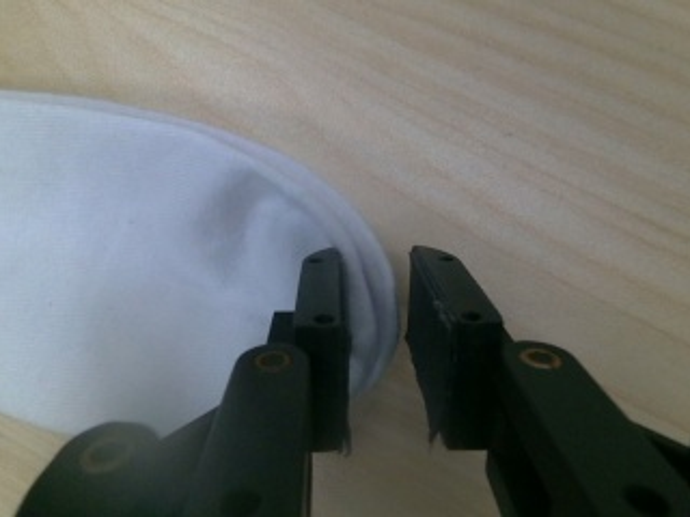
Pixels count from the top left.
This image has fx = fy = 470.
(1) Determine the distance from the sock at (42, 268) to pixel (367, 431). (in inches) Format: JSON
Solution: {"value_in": 3.7}
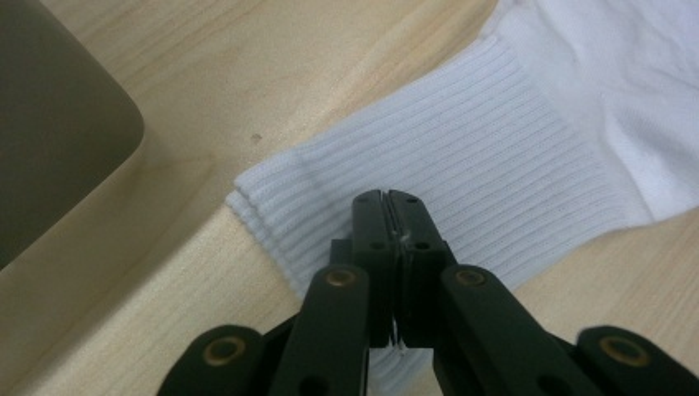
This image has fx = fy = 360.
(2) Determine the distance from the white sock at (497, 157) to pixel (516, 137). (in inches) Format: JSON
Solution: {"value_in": 0.4}
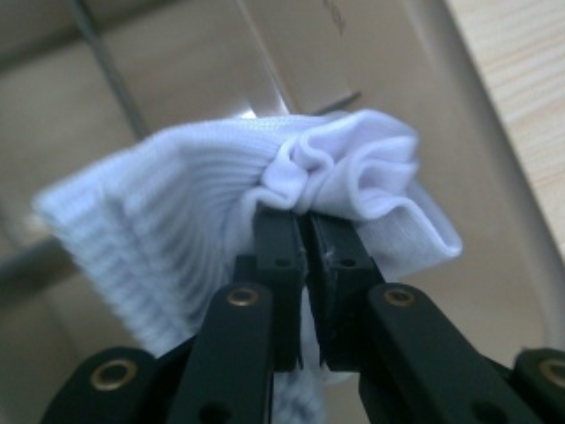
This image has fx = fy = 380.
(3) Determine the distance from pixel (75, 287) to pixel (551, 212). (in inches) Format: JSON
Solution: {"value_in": 8.0}
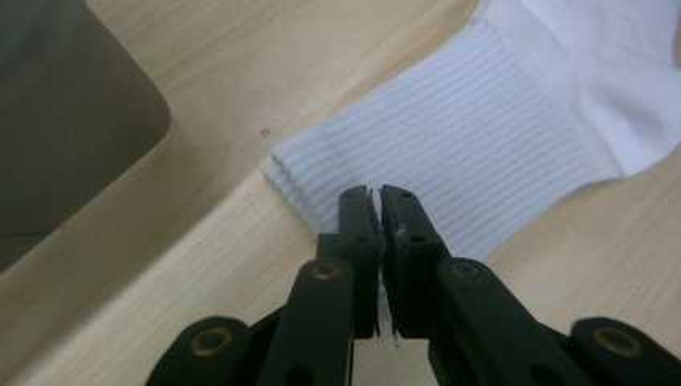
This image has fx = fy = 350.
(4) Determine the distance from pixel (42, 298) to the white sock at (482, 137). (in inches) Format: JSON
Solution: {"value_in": 6.3}
